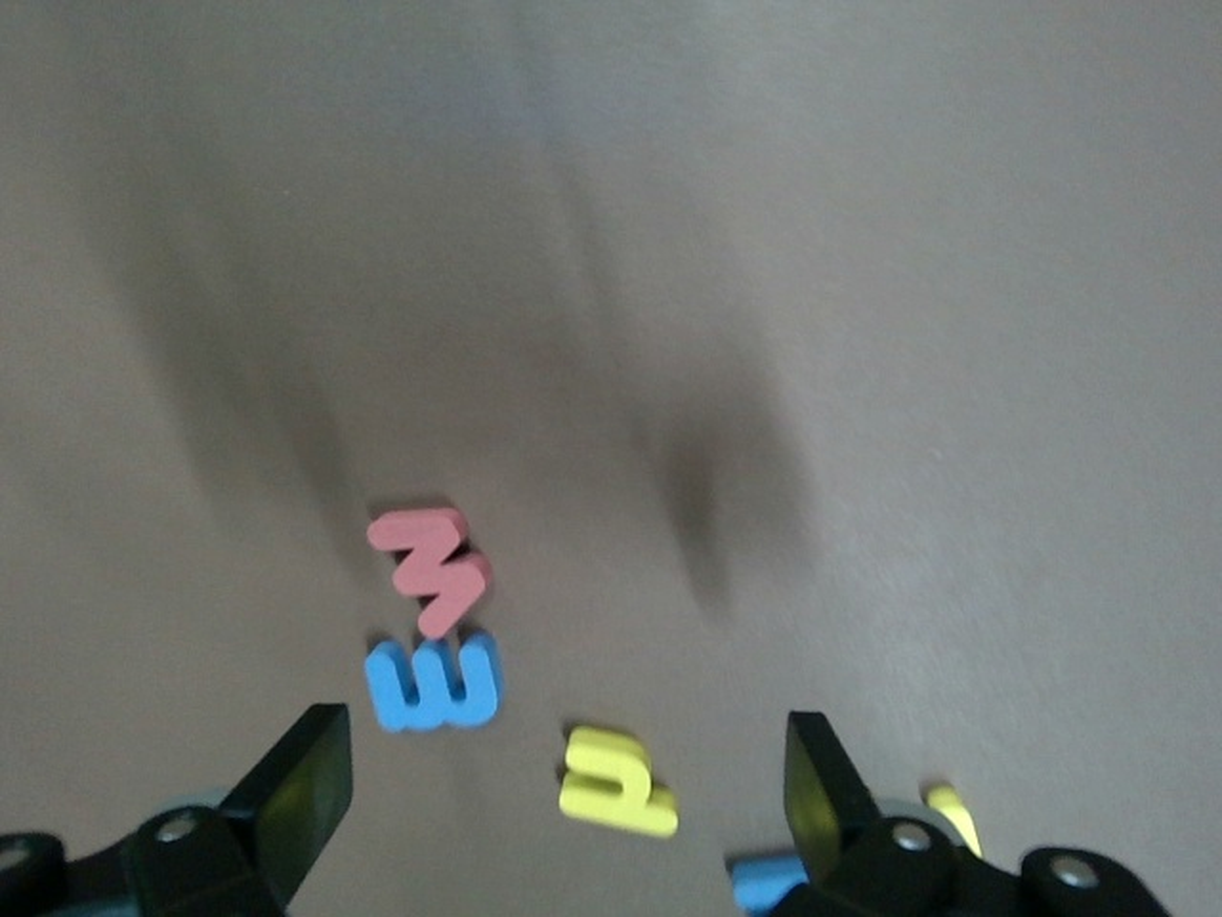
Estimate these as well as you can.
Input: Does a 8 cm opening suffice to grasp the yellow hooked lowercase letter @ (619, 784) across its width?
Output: yes
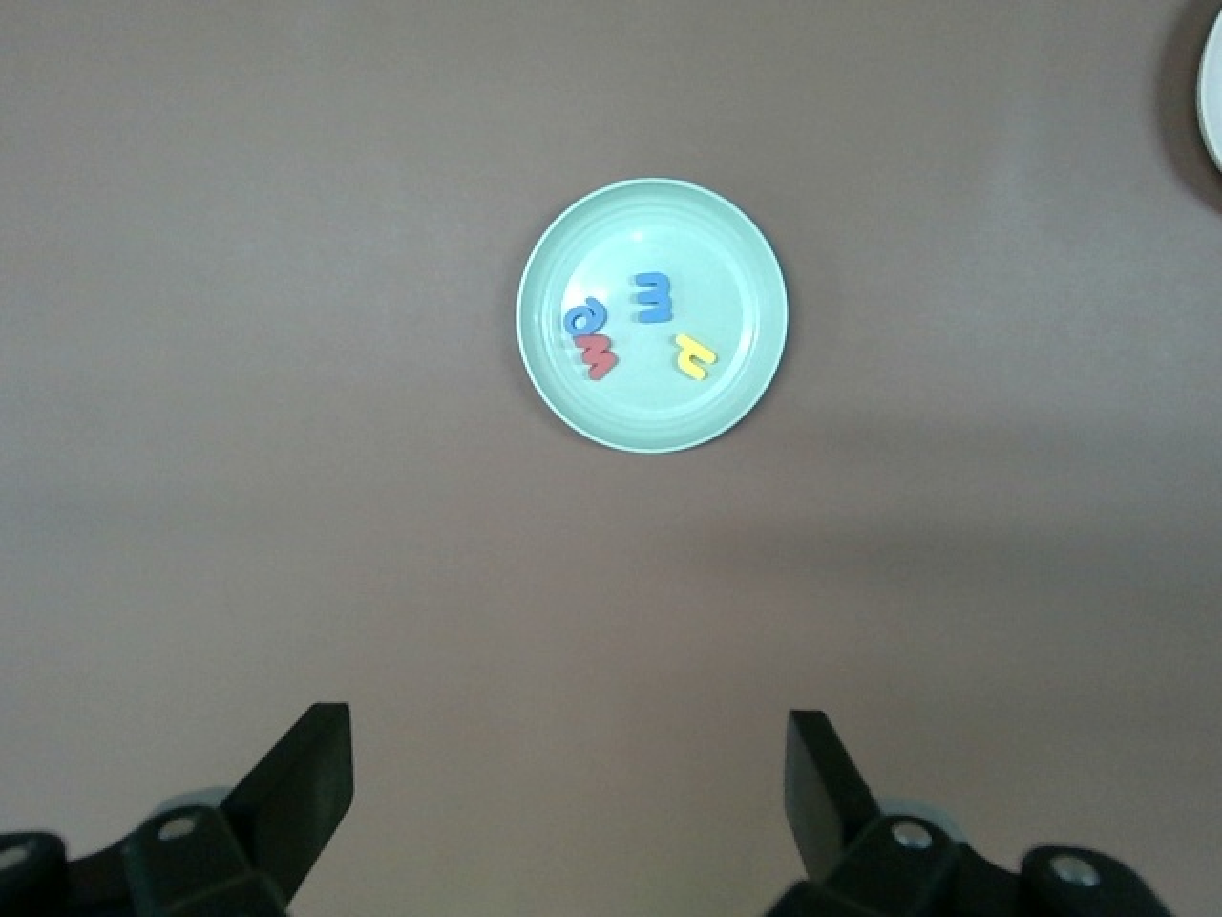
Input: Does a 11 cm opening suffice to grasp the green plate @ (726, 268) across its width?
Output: no
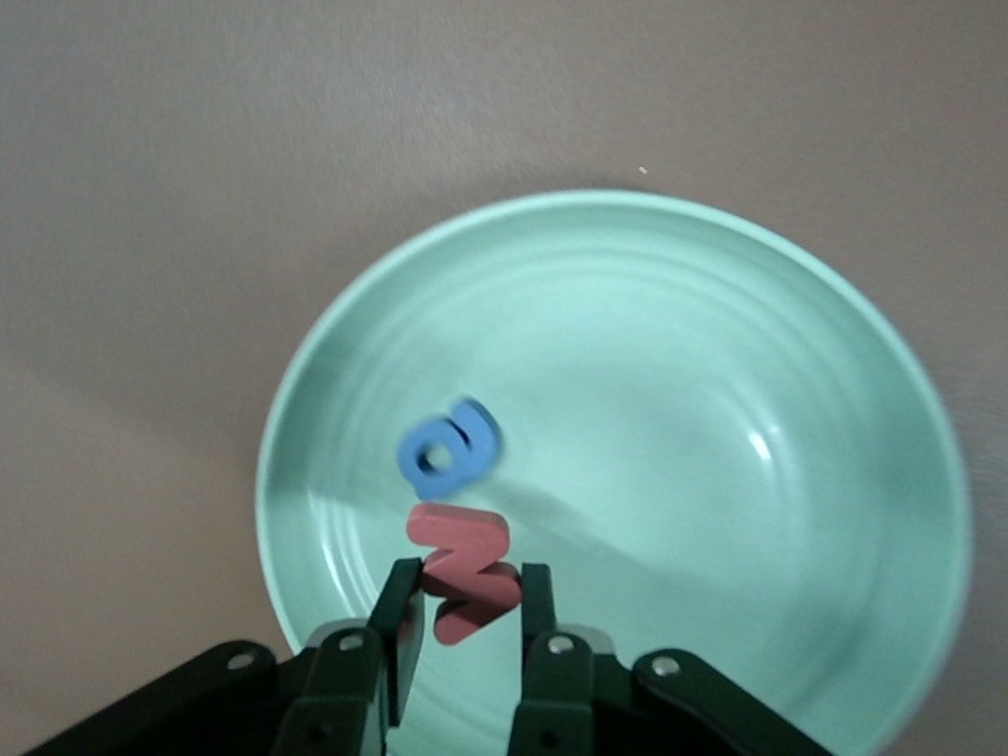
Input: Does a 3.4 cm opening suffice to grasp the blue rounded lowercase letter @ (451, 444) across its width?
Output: yes
